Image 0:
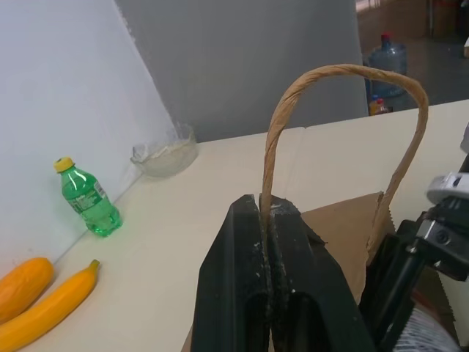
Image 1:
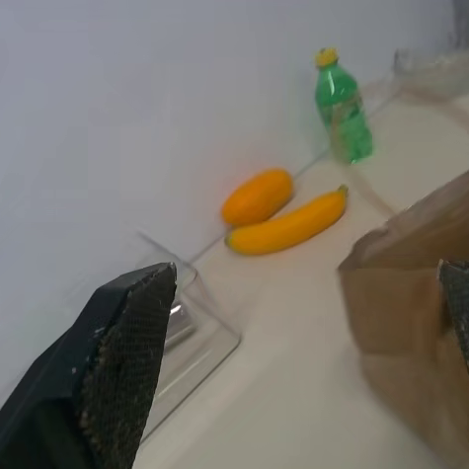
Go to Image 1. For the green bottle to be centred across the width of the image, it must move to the left.
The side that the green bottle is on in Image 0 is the left.
